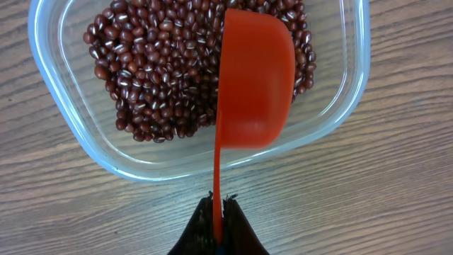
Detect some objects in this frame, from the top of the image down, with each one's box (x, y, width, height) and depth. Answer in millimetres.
clear plastic container: [28, 0, 342, 181]; 183 mm
dark red bean: [102, 8, 12, 12]; 128 mm
dark red bean: [132, 26, 12, 11]; 138 mm
dark red bean: [120, 30, 14, 12]; 137 mm
dark red bean: [302, 31, 9, 12]; 149 mm
dark red bean: [83, 32, 13, 13]; 125 mm
dark red bean: [307, 51, 9, 11]; 150 mm
dark red bean: [120, 52, 13, 11]; 140 mm
dark red bean: [296, 52, 10, 14]; 152 mm
dark red bean: [95, 58, 14, 10]; 135 mm
dark red bean: [109, 61, 12, 12]; 140 mm
dark red bean: [94, 66, 15, 14]; 133 mm
dark red bean: [304, 79, 10, 10]; 155 mm
dark red bean: [161, 108, 12, 10]; 155 mm
dark red bean: [115, 118, 12, 12]; 141 mm

